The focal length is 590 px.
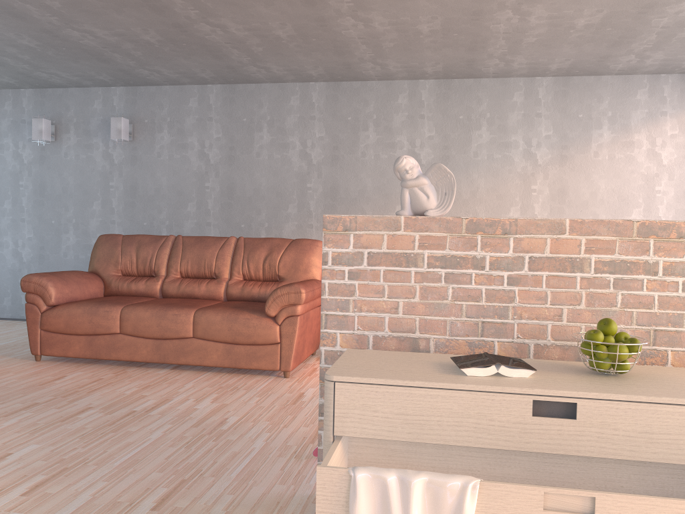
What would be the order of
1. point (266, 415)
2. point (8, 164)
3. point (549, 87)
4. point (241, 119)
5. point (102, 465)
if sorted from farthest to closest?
point (8, 164)
point (241, 119)
point (549, 87)
point (266, 415)
point (102, 465)

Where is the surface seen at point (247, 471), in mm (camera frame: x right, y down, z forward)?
(-395, 889, 2461)

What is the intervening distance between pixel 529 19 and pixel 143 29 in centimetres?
274

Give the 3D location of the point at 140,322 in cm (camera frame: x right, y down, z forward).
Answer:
(-143, 47, 422)

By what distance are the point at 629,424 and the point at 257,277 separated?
3.67 meters

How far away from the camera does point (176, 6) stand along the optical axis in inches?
154

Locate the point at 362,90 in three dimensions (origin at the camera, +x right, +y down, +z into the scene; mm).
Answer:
(195, -1592, 5660)

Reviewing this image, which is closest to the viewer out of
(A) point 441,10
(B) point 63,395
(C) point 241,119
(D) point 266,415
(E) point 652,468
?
(E) point 652,468

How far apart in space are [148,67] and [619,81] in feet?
13.8

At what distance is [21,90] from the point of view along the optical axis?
6299 millimetres

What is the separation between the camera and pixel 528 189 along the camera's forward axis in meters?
5.42

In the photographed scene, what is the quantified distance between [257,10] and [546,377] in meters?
3.24

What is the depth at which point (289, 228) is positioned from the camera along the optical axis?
5826mm

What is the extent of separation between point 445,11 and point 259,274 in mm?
2401

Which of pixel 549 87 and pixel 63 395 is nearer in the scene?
pixel 63 395

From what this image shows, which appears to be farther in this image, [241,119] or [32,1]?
[241,119]

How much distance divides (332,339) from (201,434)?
1.24 metres

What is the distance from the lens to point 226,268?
486 cm

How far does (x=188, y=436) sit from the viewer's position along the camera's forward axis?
2.87 meters

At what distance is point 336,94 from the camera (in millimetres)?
5703

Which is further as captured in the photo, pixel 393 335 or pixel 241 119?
pixel 241 119

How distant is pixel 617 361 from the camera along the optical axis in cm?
160

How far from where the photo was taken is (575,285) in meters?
1.90
